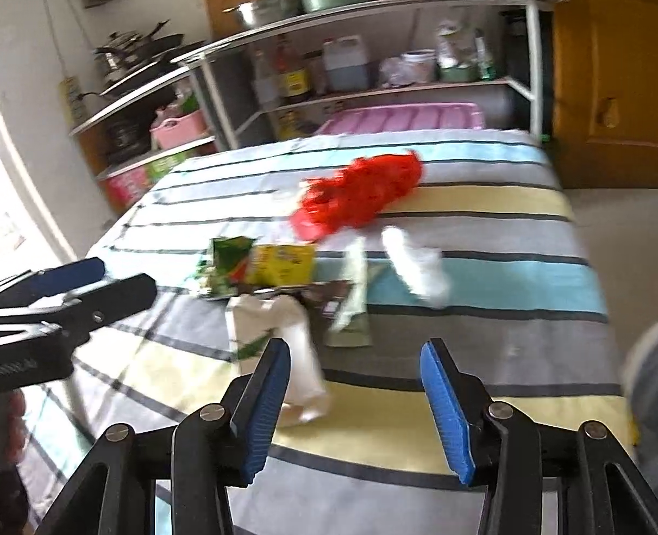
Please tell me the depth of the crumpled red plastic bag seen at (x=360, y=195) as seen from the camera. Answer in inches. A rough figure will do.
10 inches
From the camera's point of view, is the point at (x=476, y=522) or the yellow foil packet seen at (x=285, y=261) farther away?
The yellow foil packet seen at (x=285, y=261)
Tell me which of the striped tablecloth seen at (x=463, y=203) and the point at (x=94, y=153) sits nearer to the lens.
The striped tablecloth seen at (x=463, y=203)
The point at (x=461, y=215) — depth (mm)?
260 millimeters
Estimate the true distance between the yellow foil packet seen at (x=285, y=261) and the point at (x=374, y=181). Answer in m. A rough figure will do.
0.10 meters
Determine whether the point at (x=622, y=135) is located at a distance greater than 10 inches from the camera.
Yes
